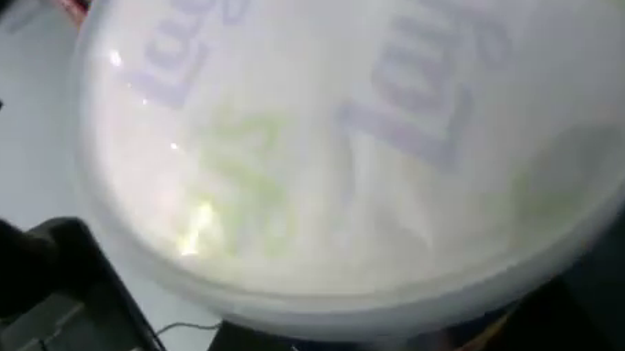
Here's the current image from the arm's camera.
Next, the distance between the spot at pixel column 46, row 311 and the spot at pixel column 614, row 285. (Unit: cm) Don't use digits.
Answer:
fifty centimetres
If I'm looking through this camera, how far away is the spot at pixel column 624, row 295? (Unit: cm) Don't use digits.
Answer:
twenty-one centimetres
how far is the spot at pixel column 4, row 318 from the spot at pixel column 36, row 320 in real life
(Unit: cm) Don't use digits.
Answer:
three centimetres
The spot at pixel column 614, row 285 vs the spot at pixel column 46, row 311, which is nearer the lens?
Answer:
the spot at pixel column 614, row 285
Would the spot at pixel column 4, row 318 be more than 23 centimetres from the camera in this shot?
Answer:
yes
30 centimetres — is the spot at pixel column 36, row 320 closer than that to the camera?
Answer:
no
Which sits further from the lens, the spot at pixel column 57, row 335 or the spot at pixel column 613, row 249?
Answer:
the spot at pixel column 57, row 335
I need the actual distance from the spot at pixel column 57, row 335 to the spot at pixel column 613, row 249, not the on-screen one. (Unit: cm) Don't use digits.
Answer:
forty-nine centimetres
